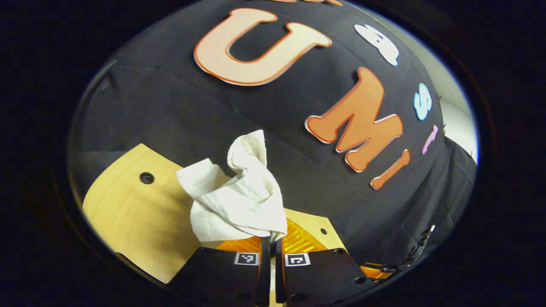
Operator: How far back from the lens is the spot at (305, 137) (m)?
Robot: The depth of the spot at (305, 137) is 0.42 m.
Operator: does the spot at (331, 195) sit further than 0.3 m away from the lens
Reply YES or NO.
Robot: YES
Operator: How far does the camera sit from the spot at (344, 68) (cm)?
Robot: The z-distance from the camera to the spot at (344, 68) is 27 cm.
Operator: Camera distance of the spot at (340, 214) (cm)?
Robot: From the lens, the spot at (340, 214) is about 83 cm away.
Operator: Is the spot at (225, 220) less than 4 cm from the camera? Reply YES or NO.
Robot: NO
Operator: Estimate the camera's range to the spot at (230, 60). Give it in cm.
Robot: Seen from the camera, the spot at (230, 60) lies at a depth of 27 cm.
